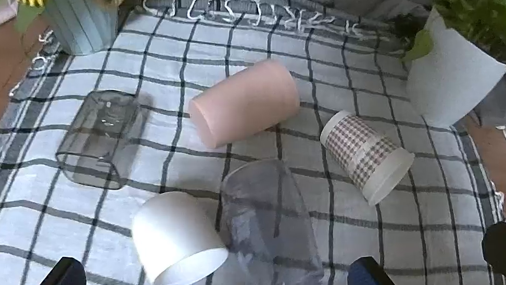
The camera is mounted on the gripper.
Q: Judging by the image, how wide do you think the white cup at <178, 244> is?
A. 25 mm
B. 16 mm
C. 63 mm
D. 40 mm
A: C
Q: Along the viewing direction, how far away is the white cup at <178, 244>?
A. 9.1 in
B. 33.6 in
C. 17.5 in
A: A
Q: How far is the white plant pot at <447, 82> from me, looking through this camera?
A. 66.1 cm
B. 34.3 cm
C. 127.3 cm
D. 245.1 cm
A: B
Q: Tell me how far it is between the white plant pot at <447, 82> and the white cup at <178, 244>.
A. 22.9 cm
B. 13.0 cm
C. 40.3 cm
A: C
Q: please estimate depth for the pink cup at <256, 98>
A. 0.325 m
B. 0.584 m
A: A
